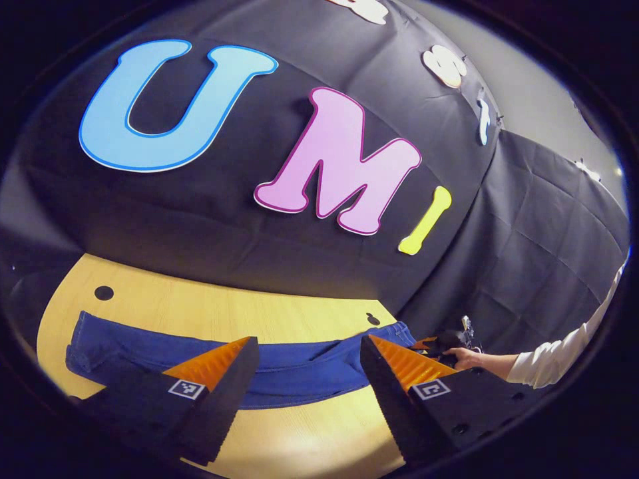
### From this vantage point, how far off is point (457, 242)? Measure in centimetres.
89.7 centimetres

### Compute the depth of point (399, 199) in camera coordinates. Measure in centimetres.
55.9 centimetres

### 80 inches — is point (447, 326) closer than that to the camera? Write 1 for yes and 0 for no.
1

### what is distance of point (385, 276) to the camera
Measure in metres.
0.776 metres

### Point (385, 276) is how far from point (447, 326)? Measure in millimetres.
555 millimetres

